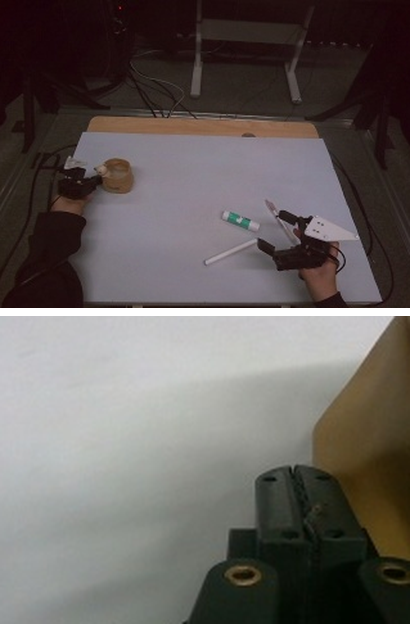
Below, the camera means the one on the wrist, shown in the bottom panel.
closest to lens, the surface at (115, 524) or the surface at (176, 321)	The surface at (115, 524)
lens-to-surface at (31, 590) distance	10.6 centimeters
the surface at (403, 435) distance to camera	7.9 centimeters
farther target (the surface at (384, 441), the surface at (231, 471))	The surface at (231, 471)
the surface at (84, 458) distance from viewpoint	12.6 centimeters
